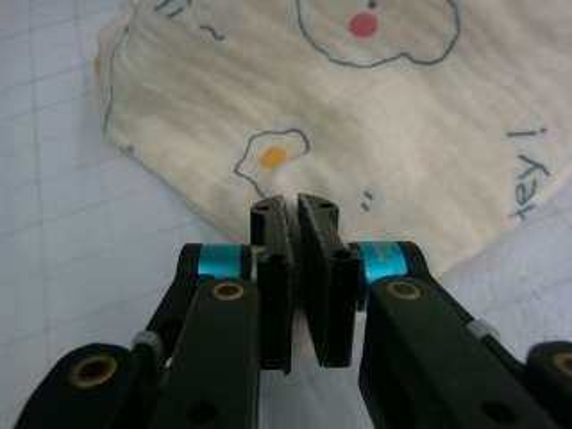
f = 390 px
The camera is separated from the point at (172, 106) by 0.139 m.
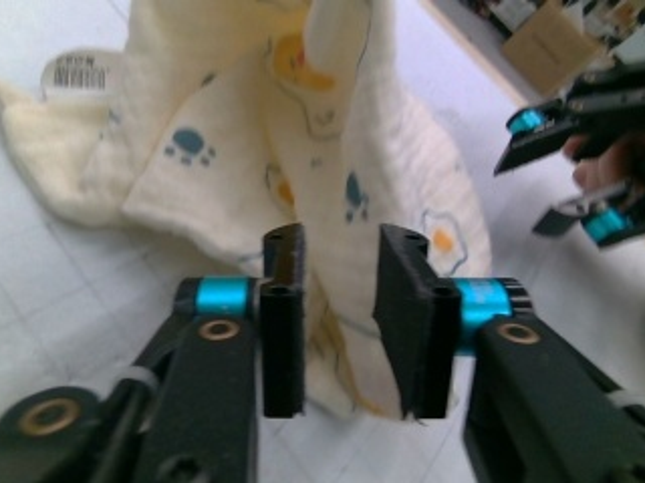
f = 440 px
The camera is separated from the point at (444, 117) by 0.326 m.
